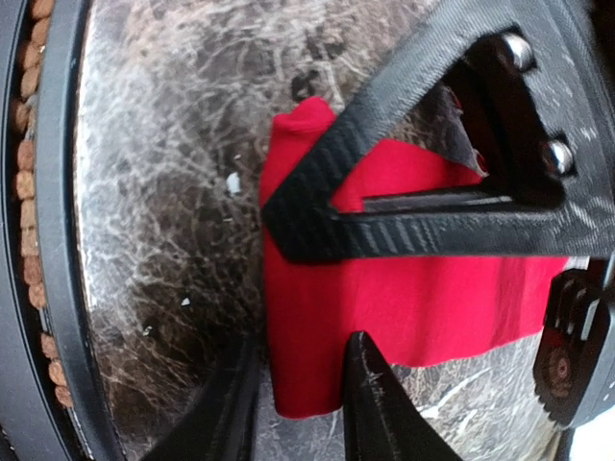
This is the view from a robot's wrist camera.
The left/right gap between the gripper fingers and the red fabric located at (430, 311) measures 2in to the right.
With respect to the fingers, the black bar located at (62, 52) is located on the left.
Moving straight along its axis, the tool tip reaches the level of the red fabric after 1in.
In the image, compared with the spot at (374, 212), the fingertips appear lower.
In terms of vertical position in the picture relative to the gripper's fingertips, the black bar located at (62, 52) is further up.
